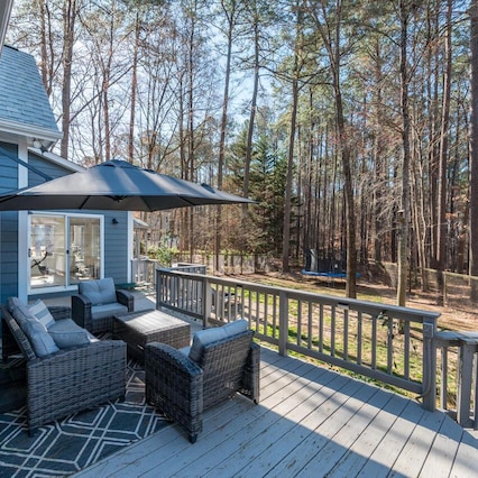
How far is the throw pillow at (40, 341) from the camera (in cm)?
245.9
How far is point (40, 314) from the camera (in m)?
3.414
